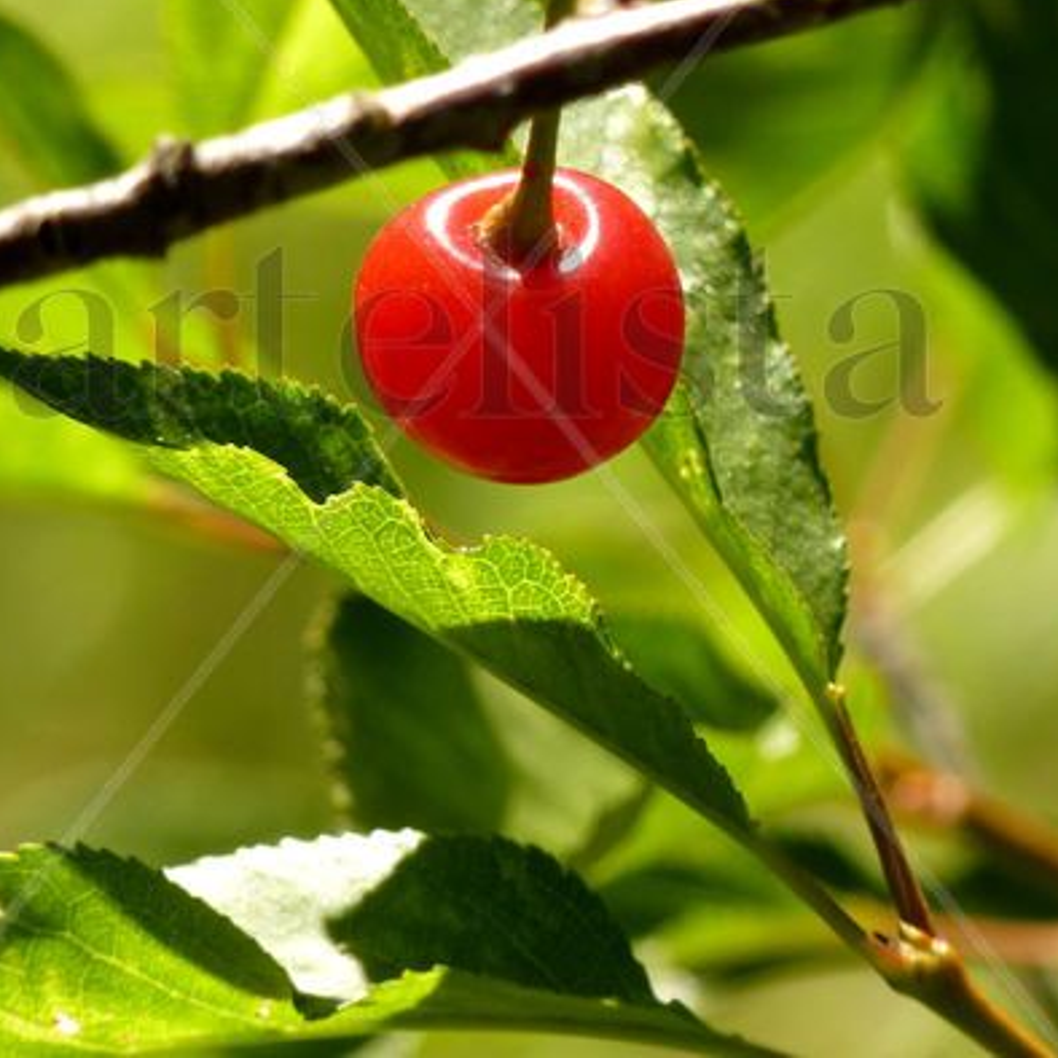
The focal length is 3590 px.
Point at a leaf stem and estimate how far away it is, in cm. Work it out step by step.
Position in the image: (879, 817)
Edge pixels: (828, 688), (925, 933)
Size in pixels = √((925 - 828)² + (933 - 688)²) = 264 px
True size ≈ 1.7 cm
Distance = focal length · true size / size in pixels = 3590 · 1.7 / 264 = 23.1 cm
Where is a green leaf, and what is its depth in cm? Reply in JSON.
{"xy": [393, 554], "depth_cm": 20.4}
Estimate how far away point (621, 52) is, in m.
0.18
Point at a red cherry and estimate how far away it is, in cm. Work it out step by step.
Position in the image: (522, 328)
Edge pixels: (355, 320), (683, 337)
Size in pixels = √((683 - 355)² + (337 - 320)²) = 328 px
True size ≈ 2.0 cm
Distance = focal length · true size / size in pixels = 3590 · 2.0 / 328 = 21.9 cm
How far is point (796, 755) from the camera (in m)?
0.29
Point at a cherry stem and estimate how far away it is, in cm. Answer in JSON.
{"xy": [538, 165], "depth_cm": 21.3}
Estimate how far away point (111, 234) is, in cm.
18.0
